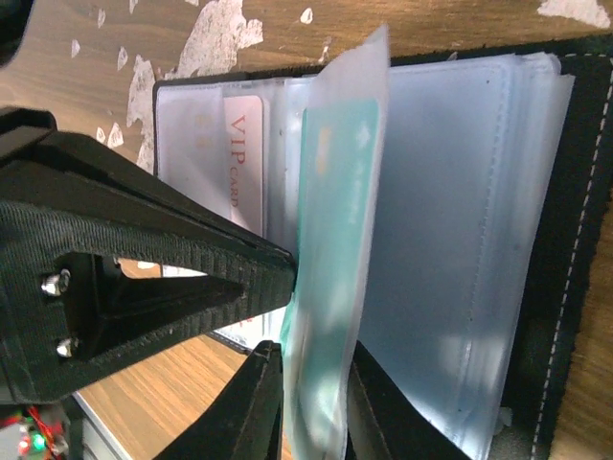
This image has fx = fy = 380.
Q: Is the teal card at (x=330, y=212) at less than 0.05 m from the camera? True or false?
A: false
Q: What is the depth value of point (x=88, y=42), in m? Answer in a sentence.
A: From the viewpoint of this photo, point (x=88, y=42) is 0.194 m away.
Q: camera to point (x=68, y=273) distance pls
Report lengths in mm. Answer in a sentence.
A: In this image, the depth of point (x=68, y=273) is roughly 93 mm.
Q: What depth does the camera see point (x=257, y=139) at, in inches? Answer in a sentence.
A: The distance between the lens and point (x=257, y=139) is 4.8 in.
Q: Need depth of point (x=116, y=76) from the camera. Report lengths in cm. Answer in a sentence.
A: The z-distance from the camera to point (x=116, y=76) is 18.2 cm.
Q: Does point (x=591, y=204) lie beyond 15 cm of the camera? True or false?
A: false
